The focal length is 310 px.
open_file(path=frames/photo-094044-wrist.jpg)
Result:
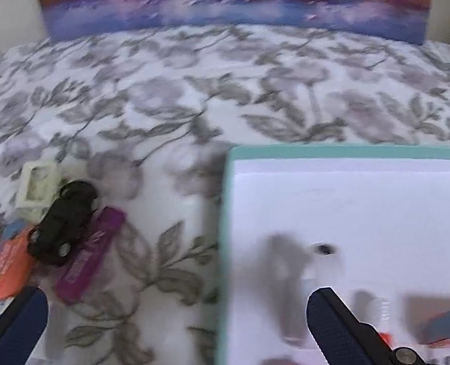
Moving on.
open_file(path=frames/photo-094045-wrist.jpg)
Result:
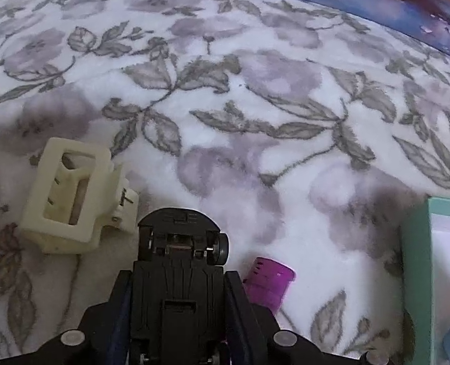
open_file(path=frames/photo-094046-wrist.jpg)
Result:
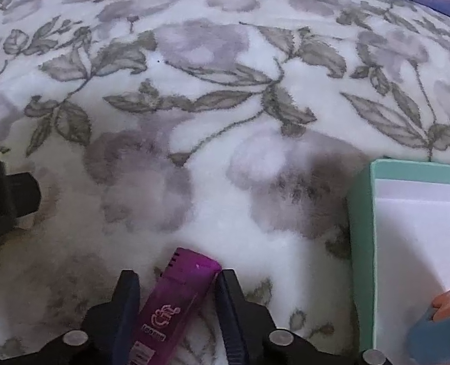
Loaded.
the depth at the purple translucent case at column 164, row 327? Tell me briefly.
It's 0.108 m away.
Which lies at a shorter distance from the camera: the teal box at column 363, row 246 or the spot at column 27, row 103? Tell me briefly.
I'd say the teal box at column 363, row 246.
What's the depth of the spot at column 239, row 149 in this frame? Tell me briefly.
0.155 m, roughly.
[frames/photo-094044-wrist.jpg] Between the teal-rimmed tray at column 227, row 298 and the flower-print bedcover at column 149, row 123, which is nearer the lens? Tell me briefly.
That would be the teal-rimmed tray.
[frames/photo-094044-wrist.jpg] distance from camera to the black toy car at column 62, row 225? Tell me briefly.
I'd estimate 0.206 m.
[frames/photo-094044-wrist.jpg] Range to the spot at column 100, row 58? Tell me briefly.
It's about 0.379 m away.
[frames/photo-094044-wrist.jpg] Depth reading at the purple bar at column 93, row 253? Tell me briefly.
About 0.209 m from the camera.
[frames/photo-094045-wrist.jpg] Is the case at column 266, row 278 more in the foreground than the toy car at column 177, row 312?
no
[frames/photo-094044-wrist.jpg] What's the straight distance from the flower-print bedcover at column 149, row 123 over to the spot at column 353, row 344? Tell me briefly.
Around 0.264 m, point to point.
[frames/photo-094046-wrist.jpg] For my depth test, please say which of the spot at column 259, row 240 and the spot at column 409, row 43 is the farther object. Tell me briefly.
The spot at column 409, row 43 is further.
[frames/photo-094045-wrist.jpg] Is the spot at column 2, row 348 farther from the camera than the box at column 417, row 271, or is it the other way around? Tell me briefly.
The box at column 417, row 271 is the more distant one.
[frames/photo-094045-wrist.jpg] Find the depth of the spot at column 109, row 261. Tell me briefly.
Estimated at 0.138 m.
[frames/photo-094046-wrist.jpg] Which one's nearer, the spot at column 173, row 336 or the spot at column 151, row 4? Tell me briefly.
Closer: the spot at column 173, row 336
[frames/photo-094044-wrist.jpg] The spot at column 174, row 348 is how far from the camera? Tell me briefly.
Close to 0.179 m.
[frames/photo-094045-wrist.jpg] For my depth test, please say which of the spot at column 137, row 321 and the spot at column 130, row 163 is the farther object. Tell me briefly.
the spot at column 130, row 163
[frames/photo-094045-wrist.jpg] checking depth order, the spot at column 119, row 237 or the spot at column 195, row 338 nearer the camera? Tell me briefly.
That's the spot at column 195, row 338.
